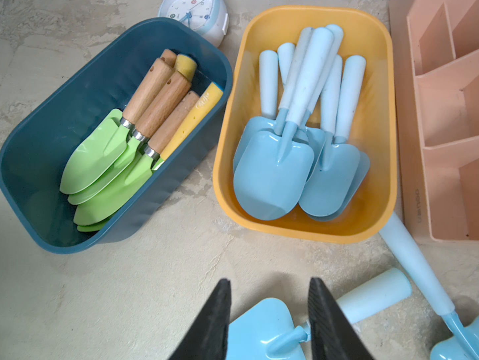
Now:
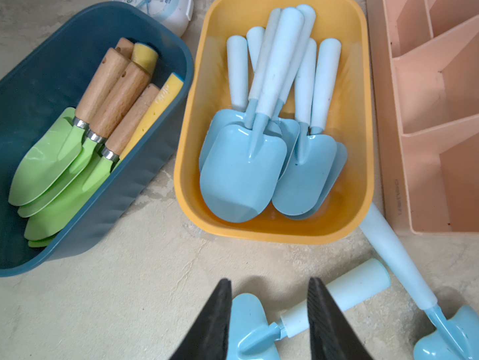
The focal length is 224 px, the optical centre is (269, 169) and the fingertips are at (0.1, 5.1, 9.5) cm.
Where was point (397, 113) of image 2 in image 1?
[419, 127]
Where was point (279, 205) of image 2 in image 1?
[305, 206]
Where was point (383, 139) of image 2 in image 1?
[403, 151]
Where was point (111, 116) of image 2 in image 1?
[155, 118]
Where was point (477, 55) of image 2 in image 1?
out of view
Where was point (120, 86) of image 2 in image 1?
[165, 92]
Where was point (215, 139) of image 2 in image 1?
[248, 143]
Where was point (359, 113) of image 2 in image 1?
[382, 125]
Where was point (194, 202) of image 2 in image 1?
[228, 199]
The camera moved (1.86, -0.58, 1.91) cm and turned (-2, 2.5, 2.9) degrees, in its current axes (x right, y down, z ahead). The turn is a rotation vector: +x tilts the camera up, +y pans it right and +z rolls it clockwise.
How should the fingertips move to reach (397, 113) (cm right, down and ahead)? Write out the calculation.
Same point in image 1: (419, 127)
Lens distortion: small
With the camera's turn undone = (419, 127) rotated by (2, -2.5, -2.9) degrees = (404, 113)
Disparity in x = 404 − 397 = 7 px, too small to triangulate
Estimated depth ≈ 21.7 cm
Right of the camera ≈ 12.4 cm
Down from the camera ≈ -5.1 cm
From the fingertips = (right, down, depth) − fingertips = (12.4, -5.1, 21.7) − (0.1, 5.1, 9.5) = (12.3, -10.2, 12.2) cm
Between the fingers? no
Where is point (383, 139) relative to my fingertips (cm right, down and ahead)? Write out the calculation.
Same point in image 1: (403, 151)
Lens distortion: small
With the camera's turn undone = (403, 151) rotated by (2, -2.5, -2.9) degrees = (389, 137)
Disparity in x = 389 − 383 = 6 px, too small to triangulate
Estimated depth ≈ 24.6 cm
Right of the camera ≈ 12.5 cm
Down from the camera ≈ -3.1 cm
From the fingertips = (right, down, depth) − fingertips = (12.5, -3.1, 24.6) − (0.1, 5.1, 9.5) = (12.4, -8.2, 15.1) cm
Between the fingers? no
